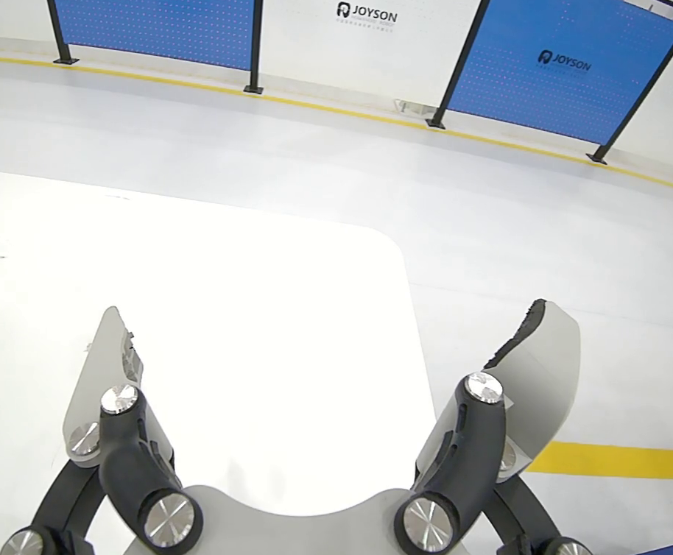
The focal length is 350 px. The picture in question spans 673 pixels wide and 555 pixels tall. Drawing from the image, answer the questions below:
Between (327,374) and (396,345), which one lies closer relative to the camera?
(327,374)

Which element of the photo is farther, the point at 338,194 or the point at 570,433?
the point at 338,194

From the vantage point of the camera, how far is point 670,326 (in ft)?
5.44

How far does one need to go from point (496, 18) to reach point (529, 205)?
1266mm

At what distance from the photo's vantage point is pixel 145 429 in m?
0.07

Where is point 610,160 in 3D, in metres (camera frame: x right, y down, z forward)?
(2.258, -0.964, 3.008)

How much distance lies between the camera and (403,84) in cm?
258.0

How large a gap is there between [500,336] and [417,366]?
3.836 ft

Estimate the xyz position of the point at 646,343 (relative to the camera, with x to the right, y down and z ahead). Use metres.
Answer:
(1.323, 0.288, 1.535)

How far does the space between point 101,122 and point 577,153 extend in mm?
3475

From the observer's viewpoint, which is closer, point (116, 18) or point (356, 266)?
point (356, 266)

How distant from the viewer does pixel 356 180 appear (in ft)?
6.38

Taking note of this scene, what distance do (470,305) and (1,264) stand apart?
55.90 inches

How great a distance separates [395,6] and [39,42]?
8.160 feet

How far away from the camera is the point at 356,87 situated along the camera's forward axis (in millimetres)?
2589

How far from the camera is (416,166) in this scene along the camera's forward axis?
87.41 inches

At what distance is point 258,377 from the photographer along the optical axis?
0.964 ft

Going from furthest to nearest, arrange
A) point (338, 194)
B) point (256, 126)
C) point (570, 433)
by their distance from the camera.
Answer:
1. point (256, 126)
2. point (338, 194)
3. point (570, 433)

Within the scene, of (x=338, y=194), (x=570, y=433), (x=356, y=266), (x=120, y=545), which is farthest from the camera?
(x=338, y=194)

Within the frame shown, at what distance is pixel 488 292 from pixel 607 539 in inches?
34.77

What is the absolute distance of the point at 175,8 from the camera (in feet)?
7.26

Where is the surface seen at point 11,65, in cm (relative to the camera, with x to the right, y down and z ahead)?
(-228.3, -149.6, 221.3)

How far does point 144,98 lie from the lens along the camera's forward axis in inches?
85.14
